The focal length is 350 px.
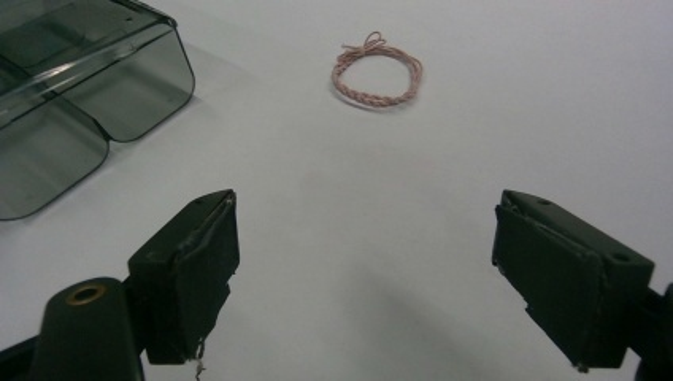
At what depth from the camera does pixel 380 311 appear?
5.43 inches

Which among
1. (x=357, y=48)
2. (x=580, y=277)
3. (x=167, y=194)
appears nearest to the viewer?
(x=580, y=277)

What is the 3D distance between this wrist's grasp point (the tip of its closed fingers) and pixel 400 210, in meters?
0.06

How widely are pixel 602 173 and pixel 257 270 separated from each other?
177 millimetres

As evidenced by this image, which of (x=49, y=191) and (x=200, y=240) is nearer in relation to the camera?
(x=200, y=240)

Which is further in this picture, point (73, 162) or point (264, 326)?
point (73, 162)

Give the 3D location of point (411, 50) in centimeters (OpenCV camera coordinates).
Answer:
(5.4, -9.9, 24.3)

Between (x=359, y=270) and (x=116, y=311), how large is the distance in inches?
4.07

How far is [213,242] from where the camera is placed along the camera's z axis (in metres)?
0.08

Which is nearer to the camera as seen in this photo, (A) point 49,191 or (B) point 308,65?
(A) point 49,191

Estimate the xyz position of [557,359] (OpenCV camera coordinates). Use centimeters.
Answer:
(8.3, 6.3, 12.7)

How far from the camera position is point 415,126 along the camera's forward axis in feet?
0.65

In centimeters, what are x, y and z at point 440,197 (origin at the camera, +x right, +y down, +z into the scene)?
(5.1, 0.4, 16.9)

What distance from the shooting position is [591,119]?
0.649ft

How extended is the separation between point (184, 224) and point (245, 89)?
6.40 inches

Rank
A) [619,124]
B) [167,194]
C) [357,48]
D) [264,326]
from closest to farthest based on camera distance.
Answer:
[264,326]
[167,194]
[619,124]
[357,48]

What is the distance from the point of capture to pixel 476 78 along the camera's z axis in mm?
222

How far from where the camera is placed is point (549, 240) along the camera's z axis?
0.241 ft

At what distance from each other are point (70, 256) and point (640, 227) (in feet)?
0.85

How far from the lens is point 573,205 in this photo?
16.4cm

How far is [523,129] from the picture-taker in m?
0.20

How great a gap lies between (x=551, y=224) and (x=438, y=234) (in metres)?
0.08

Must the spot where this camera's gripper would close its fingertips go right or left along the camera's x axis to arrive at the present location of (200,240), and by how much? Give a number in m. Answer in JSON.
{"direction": "left", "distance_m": 0.037}

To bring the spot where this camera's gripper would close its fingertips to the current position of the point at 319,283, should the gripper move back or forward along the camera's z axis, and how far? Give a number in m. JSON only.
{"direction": "forward", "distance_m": 0.033}

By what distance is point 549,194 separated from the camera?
0.553ft

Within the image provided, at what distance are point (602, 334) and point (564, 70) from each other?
0.22 m

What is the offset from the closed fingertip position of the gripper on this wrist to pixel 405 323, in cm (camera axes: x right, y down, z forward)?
(1.9, 4.6, 2.3)
